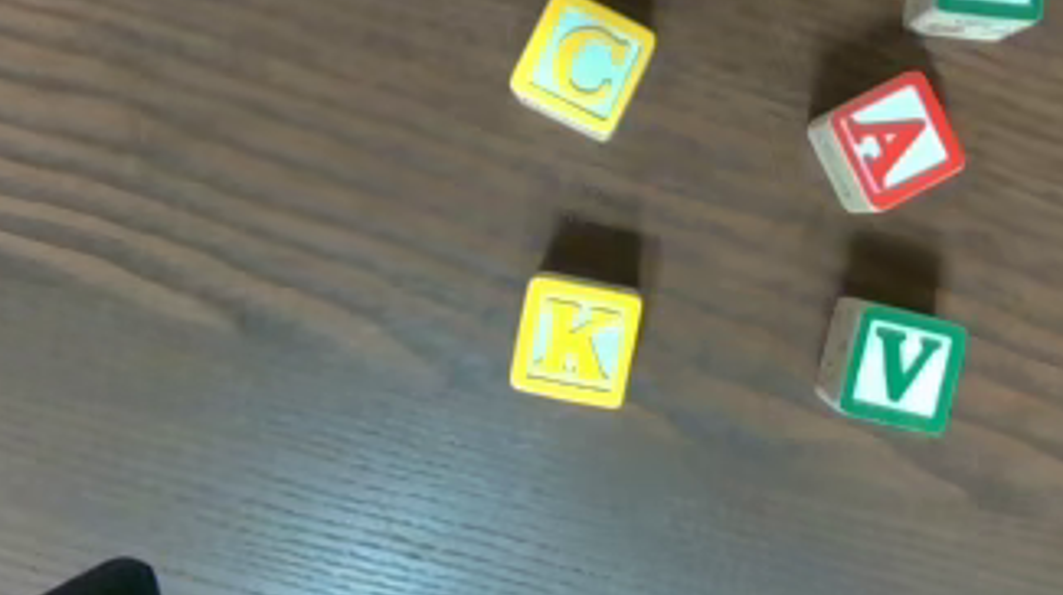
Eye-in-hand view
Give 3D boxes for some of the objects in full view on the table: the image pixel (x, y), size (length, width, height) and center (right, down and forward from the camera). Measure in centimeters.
- green letter block: [891, 367]; [3.3, 3.1, 3.1]; [9.8, 1.8, 28.9] cm

